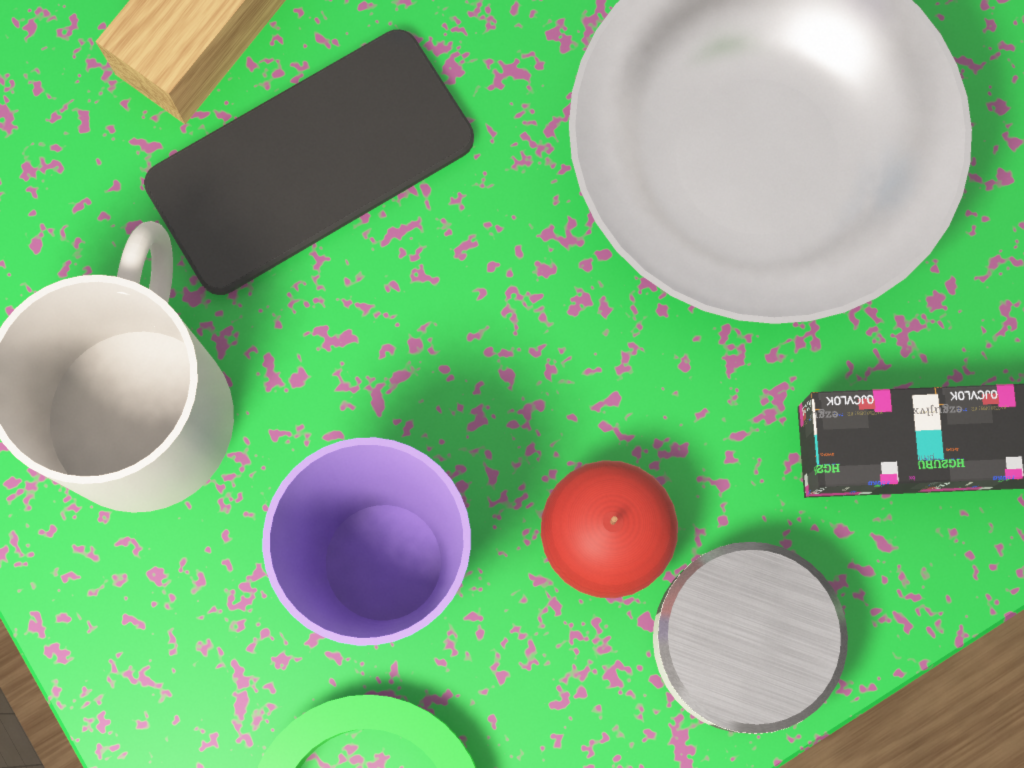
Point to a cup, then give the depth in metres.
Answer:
(366, 541), 0.797 metres

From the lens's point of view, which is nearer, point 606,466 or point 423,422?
point 606,466

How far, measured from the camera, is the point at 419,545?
79.7cm

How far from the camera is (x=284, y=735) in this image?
0.760 meters

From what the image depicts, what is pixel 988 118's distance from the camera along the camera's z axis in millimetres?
843

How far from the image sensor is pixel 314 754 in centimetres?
78.2

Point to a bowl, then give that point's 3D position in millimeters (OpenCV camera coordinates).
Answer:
[770,148], at (127, -115, 836)

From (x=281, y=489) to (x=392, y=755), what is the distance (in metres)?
0.155

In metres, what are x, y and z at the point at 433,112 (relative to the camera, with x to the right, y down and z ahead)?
(-0.038, -0.133, 0.834)

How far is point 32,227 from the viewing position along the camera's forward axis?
2.725 ft

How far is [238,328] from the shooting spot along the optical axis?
0.821 m

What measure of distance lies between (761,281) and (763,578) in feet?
0.473

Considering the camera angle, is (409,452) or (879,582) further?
(879,582)

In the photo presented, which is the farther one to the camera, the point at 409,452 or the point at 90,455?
the point at 90,455

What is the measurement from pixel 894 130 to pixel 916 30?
4.8 cm

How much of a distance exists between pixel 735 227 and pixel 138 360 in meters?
0.294

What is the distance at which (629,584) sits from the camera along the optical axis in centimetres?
75.5

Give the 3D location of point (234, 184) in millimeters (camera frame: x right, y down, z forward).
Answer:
(-135, -97, 827)

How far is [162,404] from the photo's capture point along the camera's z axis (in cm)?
81.0
